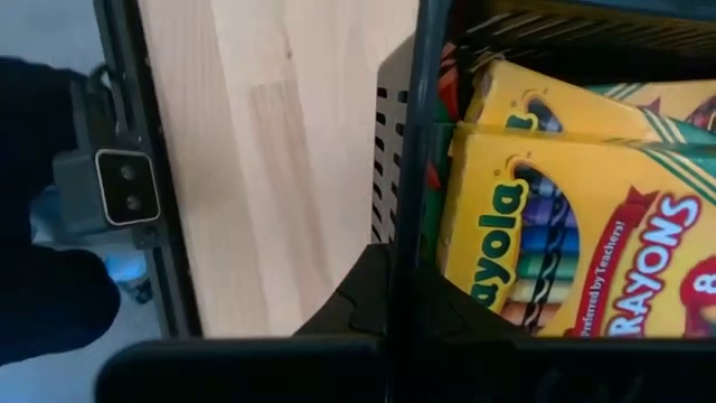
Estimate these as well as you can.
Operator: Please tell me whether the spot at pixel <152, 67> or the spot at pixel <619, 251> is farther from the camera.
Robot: It would be the spot at pixel <152, 67>.
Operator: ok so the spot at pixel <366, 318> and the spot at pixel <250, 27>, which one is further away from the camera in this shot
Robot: That's the spot at pixel <250, 27>.
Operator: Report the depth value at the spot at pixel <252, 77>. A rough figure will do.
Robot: About 0.24 m from the camera.
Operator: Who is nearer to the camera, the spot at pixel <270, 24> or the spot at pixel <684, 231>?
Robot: The spot at pixel <684, 231>, it seems.
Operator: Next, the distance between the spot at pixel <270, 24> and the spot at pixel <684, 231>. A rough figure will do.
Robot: Best guess: 0.24 m.
